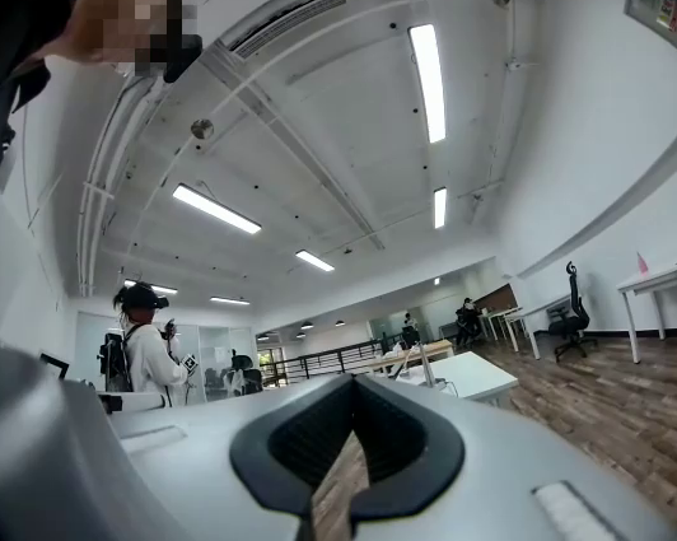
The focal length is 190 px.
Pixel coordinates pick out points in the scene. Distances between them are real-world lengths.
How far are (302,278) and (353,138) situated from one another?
456.5cm

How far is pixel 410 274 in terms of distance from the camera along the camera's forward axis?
4.667 m

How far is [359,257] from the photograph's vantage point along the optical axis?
17.790 ft

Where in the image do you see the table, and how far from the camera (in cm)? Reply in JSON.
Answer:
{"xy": [471, 374], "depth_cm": 77.9}

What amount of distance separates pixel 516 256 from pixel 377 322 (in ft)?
14.556

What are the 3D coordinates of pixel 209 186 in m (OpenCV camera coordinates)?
(-1.998, -1.295, 2.568)

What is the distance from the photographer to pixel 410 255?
478.2 cm

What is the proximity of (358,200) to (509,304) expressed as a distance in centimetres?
462.2

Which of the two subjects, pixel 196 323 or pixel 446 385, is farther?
pixel 196 323

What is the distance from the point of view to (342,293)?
5.415 metres

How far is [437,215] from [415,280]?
1.962 meters

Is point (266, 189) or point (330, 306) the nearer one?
point (266, 189)

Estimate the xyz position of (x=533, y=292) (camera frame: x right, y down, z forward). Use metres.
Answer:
(4.035, 0.404, 2.777)

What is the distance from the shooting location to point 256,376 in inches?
83.09

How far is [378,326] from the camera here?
6055 millimetres

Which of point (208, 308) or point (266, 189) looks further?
point (208, 308)

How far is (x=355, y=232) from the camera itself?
4.524 m

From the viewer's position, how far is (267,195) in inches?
119.42
